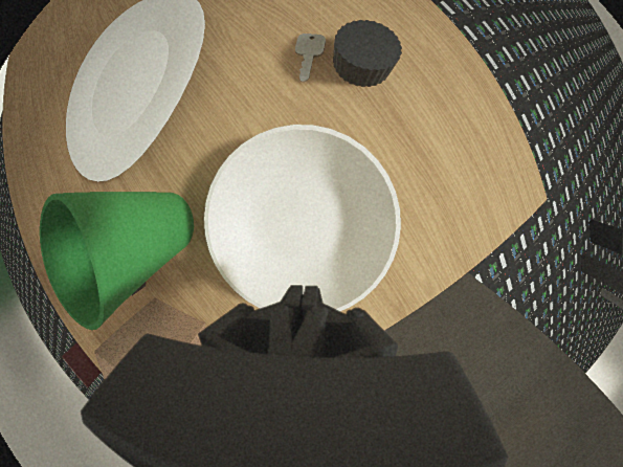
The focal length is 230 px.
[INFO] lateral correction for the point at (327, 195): right
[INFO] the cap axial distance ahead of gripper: 4 cm
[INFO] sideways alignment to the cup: left 9 cm
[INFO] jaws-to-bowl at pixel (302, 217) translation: left 1 cm, up 3 cm and forward 7 cm
